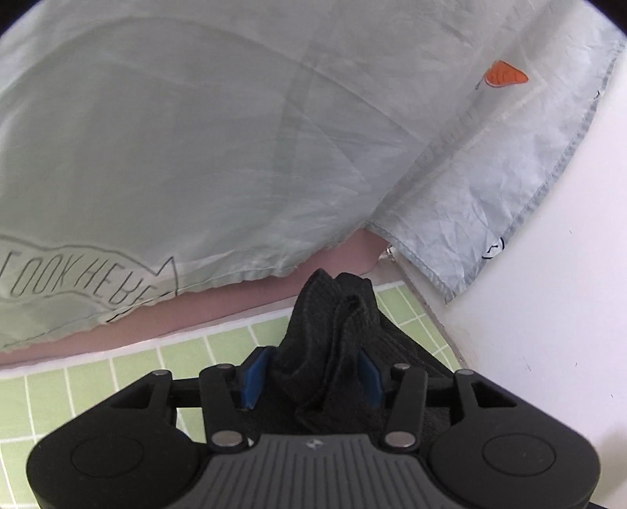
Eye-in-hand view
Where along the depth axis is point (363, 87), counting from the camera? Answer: 161 millimetres
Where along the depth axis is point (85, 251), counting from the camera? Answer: 137 millimetres
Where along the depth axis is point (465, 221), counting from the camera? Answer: 278 millimetres
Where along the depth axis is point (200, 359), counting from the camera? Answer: 233 millimetres
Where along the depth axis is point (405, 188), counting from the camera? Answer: 308 millimetres
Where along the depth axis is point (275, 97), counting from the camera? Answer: 137 millimetres
